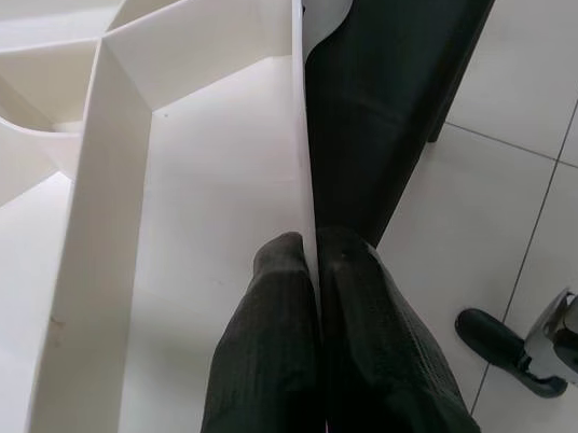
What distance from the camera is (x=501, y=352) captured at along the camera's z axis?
696mm

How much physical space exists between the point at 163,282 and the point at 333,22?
0.356 ft

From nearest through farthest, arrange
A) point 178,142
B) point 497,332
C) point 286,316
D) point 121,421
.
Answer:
1. point 286,316
2. point 121,421
3. point 178,142
4. point 497,332

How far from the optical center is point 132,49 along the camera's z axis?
0.499 feet

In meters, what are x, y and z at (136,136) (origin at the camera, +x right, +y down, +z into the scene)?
(-0.056, -0.030, 0.159)

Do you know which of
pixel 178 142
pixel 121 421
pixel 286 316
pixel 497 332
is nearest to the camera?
pixel 286 316

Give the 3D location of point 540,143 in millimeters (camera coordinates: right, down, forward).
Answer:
(482, -140, 844)

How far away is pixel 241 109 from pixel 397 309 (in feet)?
0.380

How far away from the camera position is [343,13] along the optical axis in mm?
158

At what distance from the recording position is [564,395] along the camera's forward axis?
2.232ft

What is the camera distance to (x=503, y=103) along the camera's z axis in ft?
2.864

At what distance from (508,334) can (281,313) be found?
75.7 cm

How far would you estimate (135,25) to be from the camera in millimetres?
147

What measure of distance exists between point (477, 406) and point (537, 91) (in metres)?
0.603

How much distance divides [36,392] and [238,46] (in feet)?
0.423

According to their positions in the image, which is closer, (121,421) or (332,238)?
(332,238)

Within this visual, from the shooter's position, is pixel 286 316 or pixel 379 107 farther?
pixel 379 107

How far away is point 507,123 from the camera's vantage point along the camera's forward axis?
34.01 inches

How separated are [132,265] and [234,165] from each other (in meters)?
0.048

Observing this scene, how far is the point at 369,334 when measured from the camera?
2.48 inches

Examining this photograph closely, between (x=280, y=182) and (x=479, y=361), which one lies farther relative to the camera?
(x=479, y=361)

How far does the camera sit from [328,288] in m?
0.073

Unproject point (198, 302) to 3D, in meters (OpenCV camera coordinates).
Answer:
(-0.027, 0.026, 0.133)
